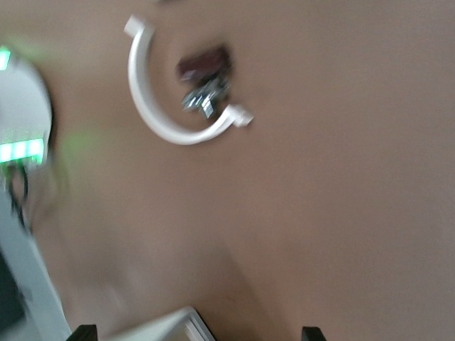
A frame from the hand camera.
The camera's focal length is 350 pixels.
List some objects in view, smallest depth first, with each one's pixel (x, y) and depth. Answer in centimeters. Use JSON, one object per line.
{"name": "dark red metallic object", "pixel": [198, 68], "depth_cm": 39.3}
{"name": "white curved plastic part", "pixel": [142, 33], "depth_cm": 42.3}

